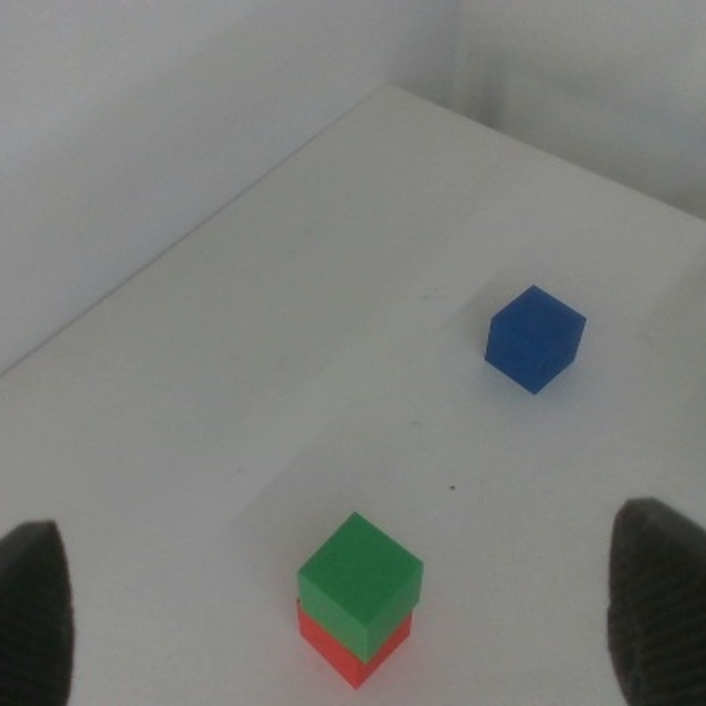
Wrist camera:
offset to the green cube, gripper frame = Right: 2.1 centimetres, down: 22.0 centimetres, forward: 30.6 centimetres
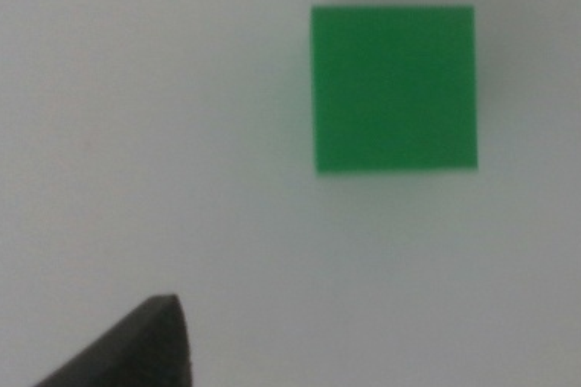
offset to the green cube, gripper frame = Left: 0.1 centimetres, up: 2.7 centimetres, forward: 10.0 centimetres
